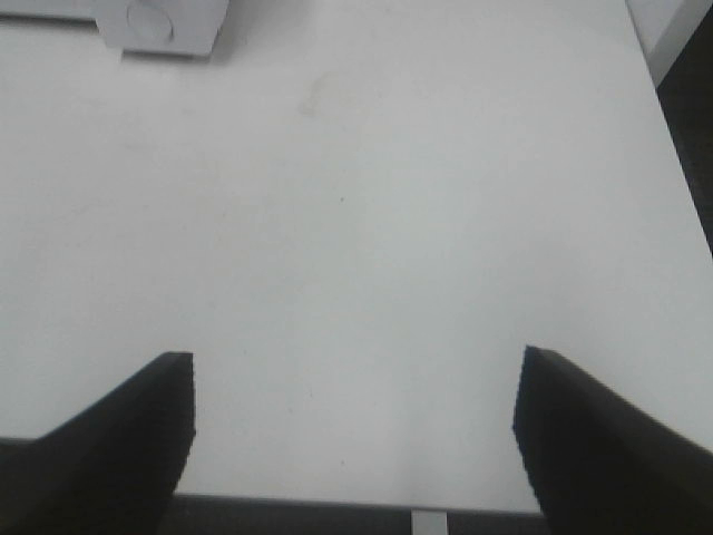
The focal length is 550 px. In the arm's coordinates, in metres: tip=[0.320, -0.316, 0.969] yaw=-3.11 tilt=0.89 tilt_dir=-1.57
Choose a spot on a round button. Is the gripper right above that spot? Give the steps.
Round button: at (147, 19)
Where the gripper would land: (334, 504)
Gap right in the picture ≈ -0.157 m
Gap up in the picture ≈ 0.356 m
Picture right, in the arm's axes = (cos(yaw), sin(yaw)) = (cos(-3.11), sin(-3.11)) = (-1.000, -0.032)
Picture up, in the arm's axes = (-sin(yaw), cos(yaw)) = (0.032, -1.000)
Move = gap right · picture right + gap up · picture up = -0.157 · (-1.000, -0.032) + 0.356 · (0.032, -1.000) = (0.168, -0.351) m
Goal = tip + move = (0.320, -0.316) + (0.168, -0.351) = (0.488, -0.667) m
Distance to move = √(0.168² + (-0.351)²) = 0.389 m
Lined up (within 0.02 m)? 0.389 ≥ 0.02, so no
